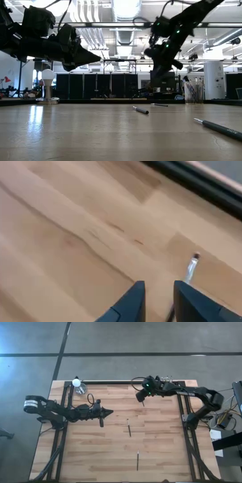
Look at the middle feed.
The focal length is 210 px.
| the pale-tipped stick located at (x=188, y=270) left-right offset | 3.8 centimetres to the right |
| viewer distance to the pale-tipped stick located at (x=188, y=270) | 22.2 centimetres |
